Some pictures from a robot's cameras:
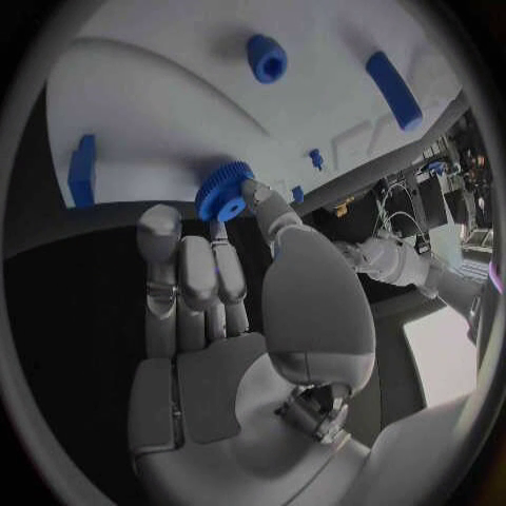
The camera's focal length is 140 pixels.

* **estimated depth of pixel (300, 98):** 6 cm
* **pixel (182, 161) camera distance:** 10 cm
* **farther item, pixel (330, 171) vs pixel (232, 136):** pixel (330, 171)
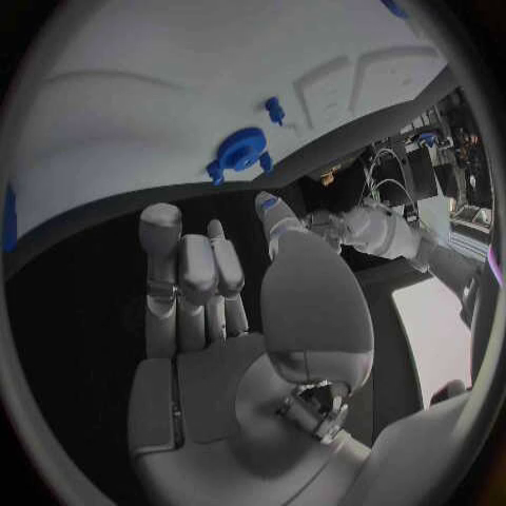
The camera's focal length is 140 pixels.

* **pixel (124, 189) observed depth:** 10 cm
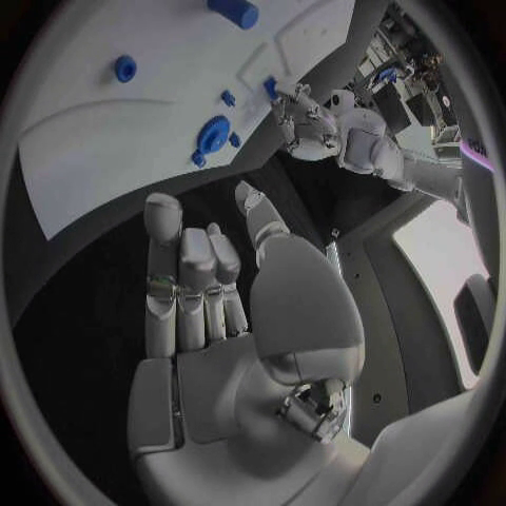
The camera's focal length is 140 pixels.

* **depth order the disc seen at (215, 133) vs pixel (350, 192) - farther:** pixel (350, 192)
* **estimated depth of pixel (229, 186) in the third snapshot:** 109 cm
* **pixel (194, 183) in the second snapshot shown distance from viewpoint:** 21 cm
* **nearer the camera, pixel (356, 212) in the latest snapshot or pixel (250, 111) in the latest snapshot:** pixel (250, 111) in the latest snapshot
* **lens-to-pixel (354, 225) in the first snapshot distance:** 207 cm
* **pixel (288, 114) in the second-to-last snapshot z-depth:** 12 cm
